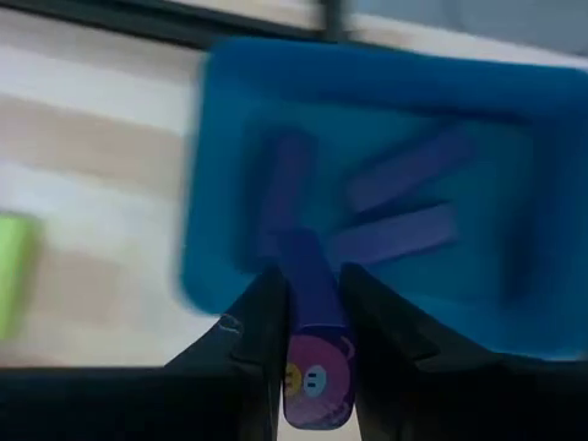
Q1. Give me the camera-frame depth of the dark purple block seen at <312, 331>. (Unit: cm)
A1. 7.6 cm.

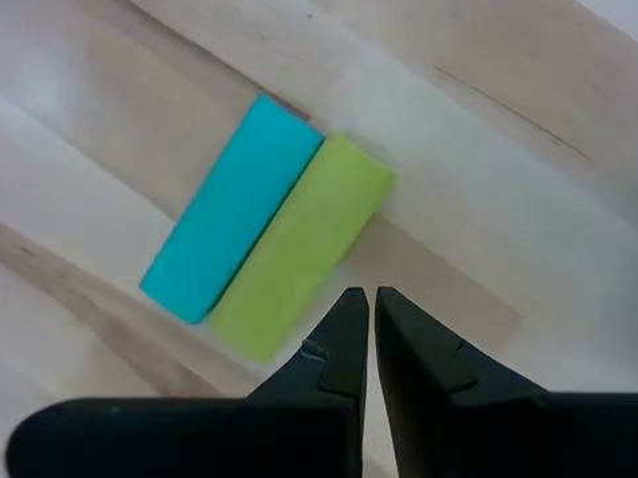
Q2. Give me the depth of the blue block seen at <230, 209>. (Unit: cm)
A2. 14.0 cm.

